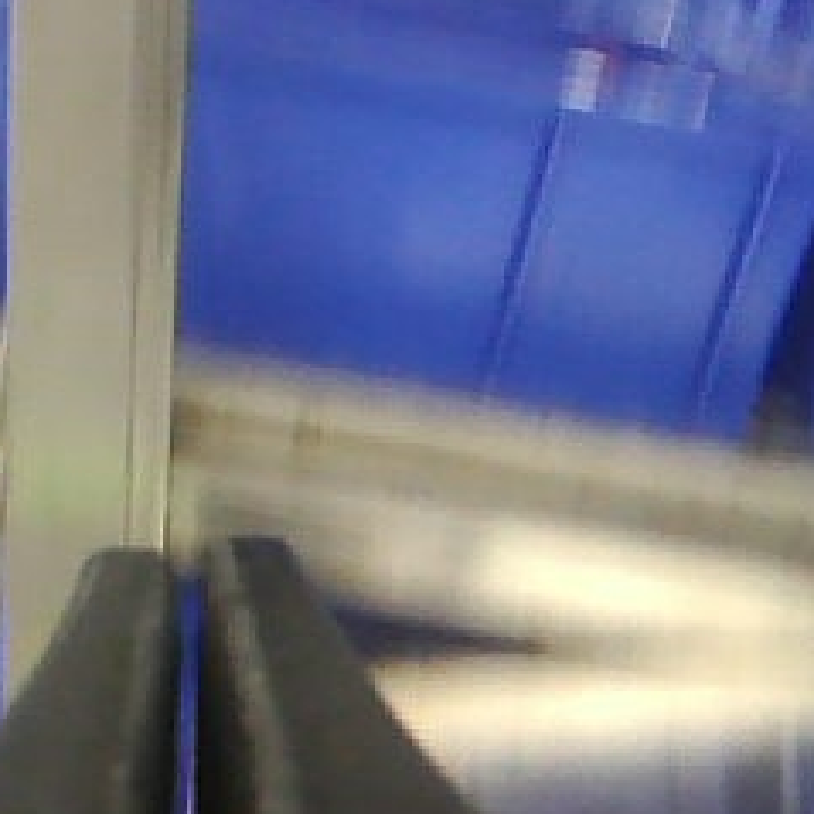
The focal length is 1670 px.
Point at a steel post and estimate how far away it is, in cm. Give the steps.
Location: (100, 8)
Opposite edges: (7, 91), (184, 95)
Size in pixels = √((184 - 7)² + (95 - 91)²) = 177 px
Real size ≈ 6.4 cm
Depth = focal length · real size / size in pixels = 1670 · 6.4 / 177 = 60.4 cm
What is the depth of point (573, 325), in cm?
78.4
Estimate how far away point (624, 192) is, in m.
0.762
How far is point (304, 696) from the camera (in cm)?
9.4
